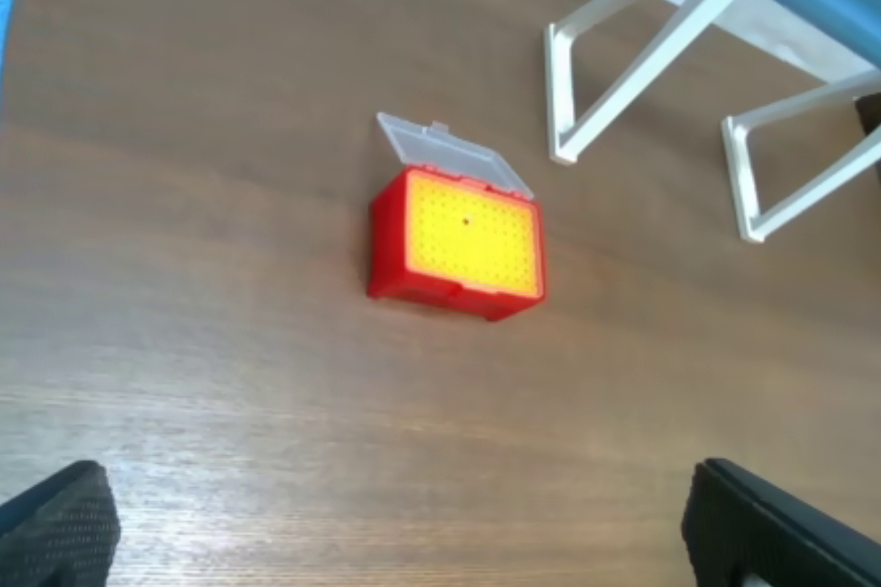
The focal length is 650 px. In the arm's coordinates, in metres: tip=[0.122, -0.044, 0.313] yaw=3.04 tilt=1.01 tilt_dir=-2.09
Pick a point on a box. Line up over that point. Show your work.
Box: pixel (459, 246)
Spot straight below the gripper: (95, 526)
Offset right in the image ≈ 0.201 m
Offset up in the image ≈ 0.198 m
Image right, in the arm's axes = (cos(yaw), sin(yaw)) = (cos(3.04), sin(3.04)) = (-0.995, 0.101)
Image up, in the arm's axes = (-sin(yaw), cos(yaw)) = (-0.101, -0.995)
Move = offset right · image right + offset up · image up = 0.201 · (-0.995, 0.101) + 0.198 · (-0.101, -0.995) = (-0.220, -0.177) m
Goal = tip + move = (0.122, -0.044) + (-0.220, -0.177) = (-0.098, -0.221) m
Length of the move = √((-0.220)² + (-0.177)²) = 0.282 m
Lined up to begin with (within 0.02 m)? 0.282 ≥ 0.02, so no
